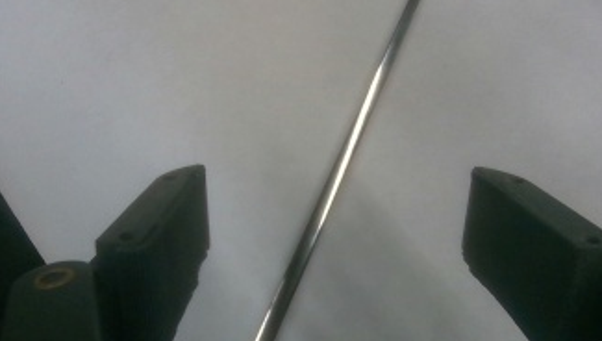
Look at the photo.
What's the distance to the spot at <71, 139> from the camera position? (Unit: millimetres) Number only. 142
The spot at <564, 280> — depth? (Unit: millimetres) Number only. 68
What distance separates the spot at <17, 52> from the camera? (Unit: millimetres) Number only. 148
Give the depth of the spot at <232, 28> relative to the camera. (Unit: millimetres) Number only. 152
